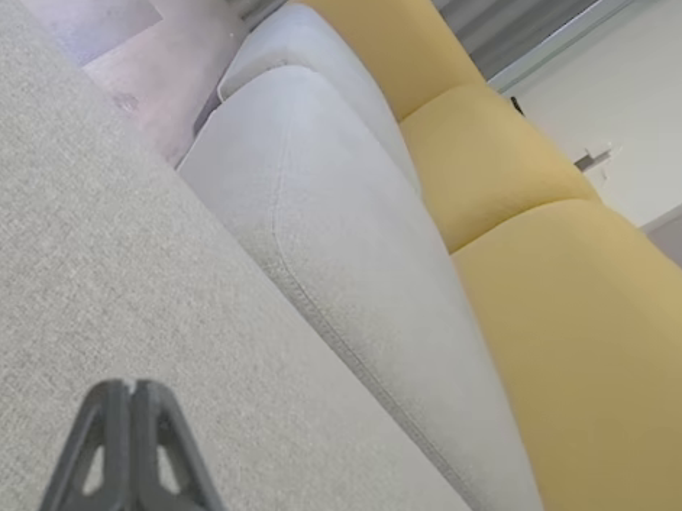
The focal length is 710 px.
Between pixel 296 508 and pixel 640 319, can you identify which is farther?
pixel 640 319

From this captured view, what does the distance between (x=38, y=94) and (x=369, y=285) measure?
0.49m

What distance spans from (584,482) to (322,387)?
734 mm

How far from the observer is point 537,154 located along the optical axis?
2.02 meters

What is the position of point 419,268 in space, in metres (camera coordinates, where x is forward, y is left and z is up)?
(1.019, -0.098, -0.019)

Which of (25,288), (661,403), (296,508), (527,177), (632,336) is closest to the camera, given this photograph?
(25,288)

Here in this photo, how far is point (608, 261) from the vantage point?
1.44m

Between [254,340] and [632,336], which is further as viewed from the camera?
[632,336]

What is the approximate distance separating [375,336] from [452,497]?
9.15 inches

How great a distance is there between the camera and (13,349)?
0.19m

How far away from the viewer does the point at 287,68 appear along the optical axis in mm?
1543

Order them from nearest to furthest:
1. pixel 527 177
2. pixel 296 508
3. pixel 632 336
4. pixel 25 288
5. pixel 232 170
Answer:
pixel 25 288, pixel 296 508, pixel 232 170, pixel 632 336, pixel 527 177

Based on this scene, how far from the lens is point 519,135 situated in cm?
216.7

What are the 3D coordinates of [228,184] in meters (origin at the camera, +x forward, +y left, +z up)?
(0.859, 0.132, 0.086)

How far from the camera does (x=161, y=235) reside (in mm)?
328

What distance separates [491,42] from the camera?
372.3cm

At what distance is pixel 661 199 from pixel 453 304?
118.2cm

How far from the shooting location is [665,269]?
1.40 metres

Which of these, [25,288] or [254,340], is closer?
[25,288]

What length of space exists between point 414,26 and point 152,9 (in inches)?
39.39

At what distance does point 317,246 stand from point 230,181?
19.9cm

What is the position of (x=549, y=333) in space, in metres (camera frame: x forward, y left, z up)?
(1.342, -0.341, -0.138)

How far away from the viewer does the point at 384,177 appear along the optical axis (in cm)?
129.2
